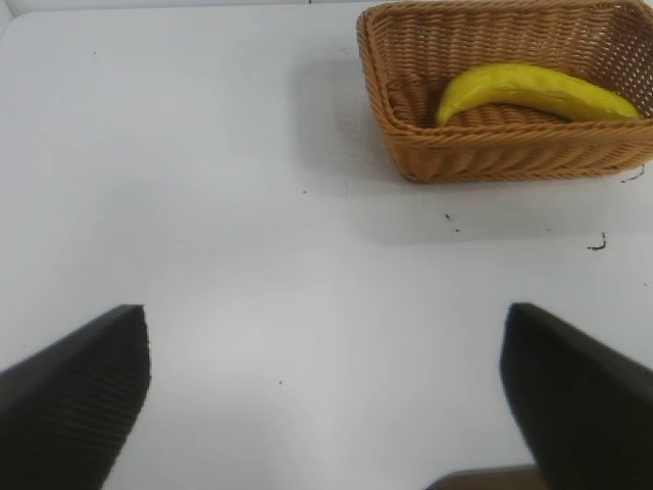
- farther target (the point at (374, 388), the point at (636, 421)): The point at (374, 388)
- the point at (334, 95) range from camera: 57 cm
- distance from the point at (128, 332) to the point at (374, 388): 28 cm
- the point at (625, 443) camera depth: 8 cm
- further back: the point at (576, 422) or the point at (148, 434): The point at (148, 434)
- the point at (128, 332) distance from viewpoint: 11 cm
- the point at (576, 422) to the point at (334, 95) dist: 51 cm
